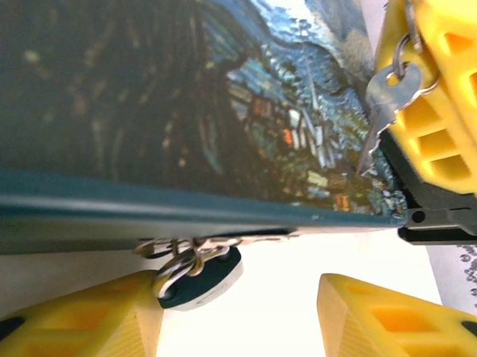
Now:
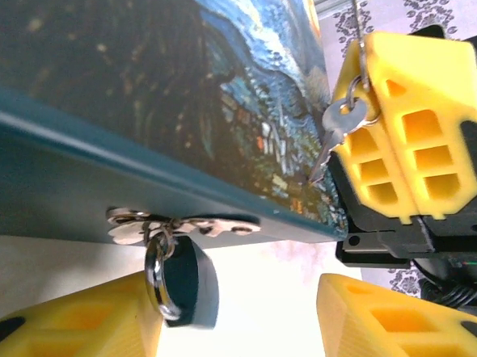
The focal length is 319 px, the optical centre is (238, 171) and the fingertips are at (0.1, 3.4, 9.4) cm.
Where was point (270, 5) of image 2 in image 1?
out of view
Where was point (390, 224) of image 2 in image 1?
[463, 201]
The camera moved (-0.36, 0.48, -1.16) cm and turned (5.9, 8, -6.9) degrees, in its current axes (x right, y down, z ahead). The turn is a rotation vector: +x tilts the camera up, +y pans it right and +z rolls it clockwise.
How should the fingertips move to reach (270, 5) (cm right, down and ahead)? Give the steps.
Same point in image 1: out of view, so can't triangulate
Depth by eye ~ 9.7 cm
Right of the camera = (x - centre x) * depth / focal length = (270 - 238) * 9.7 / 319 = 1.0 cm
Down from the camera = (y - centre y) * depth / focal length = (5 - 171) * 9.7 / 319 = -5.0 cm
From the fingertips = (right, down, depth) - fingertips = (1.0, -5.0, 9.7) - (0.1, 3.4, 9.4) = (0.9, -8.4, 0.3) cm
Is that point where the fingertips would close? no
